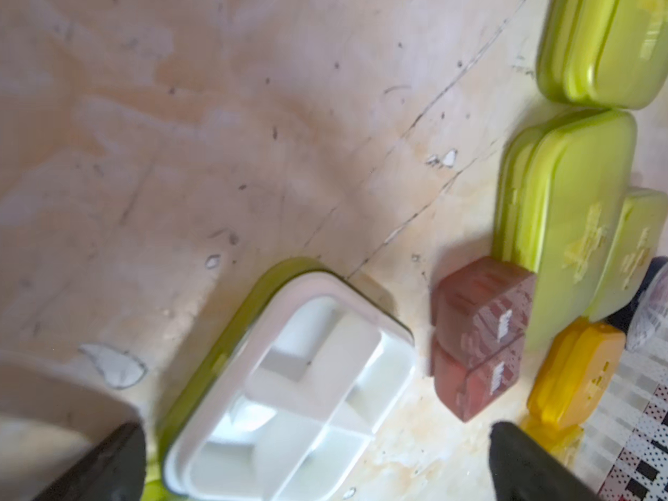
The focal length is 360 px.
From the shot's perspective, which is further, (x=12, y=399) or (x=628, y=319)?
(x=628, y=319)

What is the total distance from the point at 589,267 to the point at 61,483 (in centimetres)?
20.5

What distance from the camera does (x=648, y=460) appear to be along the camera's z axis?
0.582 m

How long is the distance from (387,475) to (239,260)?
141mm

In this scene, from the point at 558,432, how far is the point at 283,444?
8.95 inches

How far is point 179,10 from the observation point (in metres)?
0.069

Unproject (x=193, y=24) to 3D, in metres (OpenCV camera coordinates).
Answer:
(-0.029, -0.044, 0.071)

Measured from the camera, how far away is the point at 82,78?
6.4 centimetres

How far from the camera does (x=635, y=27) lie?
0.427ft

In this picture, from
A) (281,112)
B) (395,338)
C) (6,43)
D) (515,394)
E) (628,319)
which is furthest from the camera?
(628,319)

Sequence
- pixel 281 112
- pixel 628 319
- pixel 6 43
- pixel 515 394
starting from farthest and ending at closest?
1. pixel 628 319
2. pixel 515 394
3. pixel 281 112
4. pixel 6 43

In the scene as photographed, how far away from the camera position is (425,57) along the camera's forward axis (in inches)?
4.27

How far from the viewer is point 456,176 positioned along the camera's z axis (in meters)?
0.135

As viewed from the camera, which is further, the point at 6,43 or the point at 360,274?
the point at 360,274

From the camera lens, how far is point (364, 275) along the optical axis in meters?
0.125

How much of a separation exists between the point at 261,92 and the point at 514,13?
9.7cm

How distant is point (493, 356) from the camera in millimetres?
147

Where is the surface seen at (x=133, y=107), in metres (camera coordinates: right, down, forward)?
(-0.041, -0.027, 0.070)

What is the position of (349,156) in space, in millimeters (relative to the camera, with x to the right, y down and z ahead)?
(4, -26, 105)

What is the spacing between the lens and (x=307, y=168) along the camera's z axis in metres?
0.098

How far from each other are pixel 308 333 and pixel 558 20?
0.136 metres

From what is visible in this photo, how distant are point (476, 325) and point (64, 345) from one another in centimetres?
12.5

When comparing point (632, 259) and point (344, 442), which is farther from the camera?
point (632, 259)
